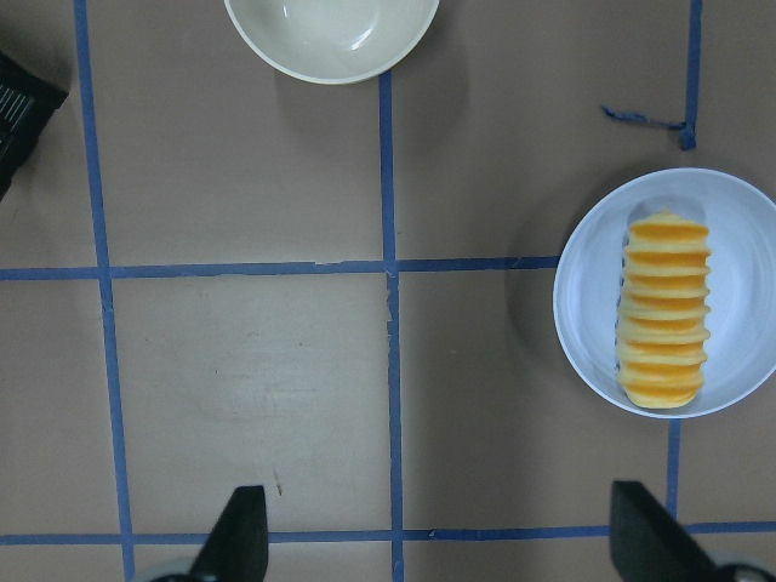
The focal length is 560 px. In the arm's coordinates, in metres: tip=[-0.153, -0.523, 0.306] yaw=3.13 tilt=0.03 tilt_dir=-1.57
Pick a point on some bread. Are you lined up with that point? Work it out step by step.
Bread: pixel (661, 312)
Where the gripper would land: (409, 329)
Gap right in the picture ≈ 0.190 m
Gap up in the picture ≈ 0.016 m
Picture right, in the arm's axes = (cos(yaw), sin(yaw)) = (cos(3.13), sin(3.13)) = (-1.000, 0.012)
Picture up, in the arm's axes = (-sin(yaw), cos(yaw)) = (-0.012, -1.000)
Move = gap right · picture right + gap up · picture up = 0.190 · (-1.000, 0.012) + 0.016 · (-0.012, -1.000) = (-0.190, -0.014) m
Goal = tip + move = (-0.153, -0.523) + (-0.190, -0.014) = (-0.343, -0.537) m
Length of the move = √((-0.190)² + (-0.014)²) = 0.191 m
Lined up (within 0.02 m)? 0.191 ≥ 0.02, so no
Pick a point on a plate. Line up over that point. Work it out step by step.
Plate: pixel (715, 199)
Where the gripper would land: (409, 329)
Gap right in the picture ≈ 0.246 m
Gap up in the picture ≈ 0.101 m
Picture right, in the arm's axes = (cos(yaw), sin(yaw)) = (cos(3.13), sin(3.13)) = (-1.000, 0.012)
Picture up, in the arm's axes = (-sin(yaw), cos(yaw)) = (-0.012, -1.000)
Move = gap right · picture right + gap up · picture up = 0.246 · (-1.000, 0.012) + 0.101 · (-0.012, -1.000) = (-0.247, -0.098) m
Goal = tip + move = (-0.153, -0.523) + (-0.247, -0.098) = (-0.400, -0.621) m
Length of the move = √((-0.247)² + (-0.098)²) = 0.266 m
Lined up to begin with (within 0.02 m)? 0.266 ≥ 0.02, so no
